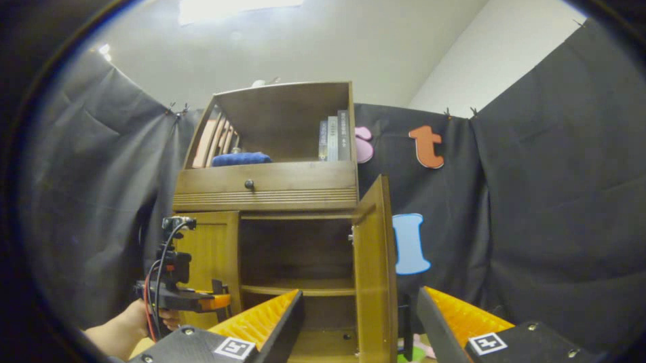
The blue cloth seen at column 240, row 158 is at a depth of 615mm.
The blue cloth seen at column 240, row 158 lies at a distance from the wooden shoe cabinet seen at column 264, row 197 of about 185mm.
From the look of it, the wooden shoe cabinet seen at column 264, row 197 is 522mm from the camera.
Looking at the spot at column 404, row 150 and the spot at column 295, row 102, the one further back is the spot at column 404, row 150.
In this image, the depth of the spot at column 452, row 129 is roughly 1084mm.
From the camera, the spot at column 442, row 53 is more distant than the spot at column 387, row 209 by 1310mm.
